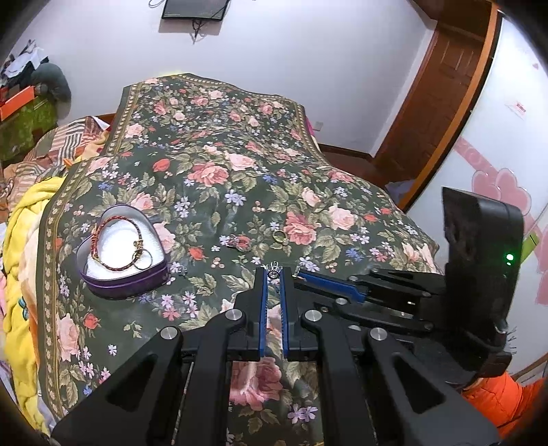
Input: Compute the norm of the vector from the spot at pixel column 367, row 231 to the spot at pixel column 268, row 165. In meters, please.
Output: 0.207
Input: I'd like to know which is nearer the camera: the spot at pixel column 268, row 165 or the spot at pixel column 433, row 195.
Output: spot at pixel column 268, row 165
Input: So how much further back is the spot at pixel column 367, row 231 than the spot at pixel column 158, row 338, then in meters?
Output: 0.229
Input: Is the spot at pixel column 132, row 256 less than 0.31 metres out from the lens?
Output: Yes.
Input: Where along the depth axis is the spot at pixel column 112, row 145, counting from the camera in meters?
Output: 0.386
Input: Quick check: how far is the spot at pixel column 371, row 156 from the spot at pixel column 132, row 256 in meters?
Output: 2.591
